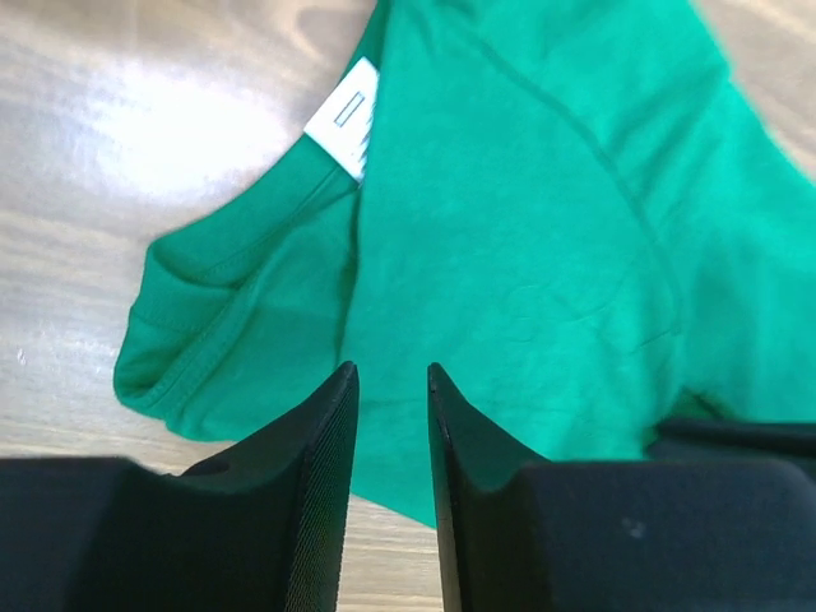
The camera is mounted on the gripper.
> Gripper fingertips — closer to the white label seen at (338, 126) or the green cloth seen at (576, 226)?
[1] the white label [2] the green cloth
[1]
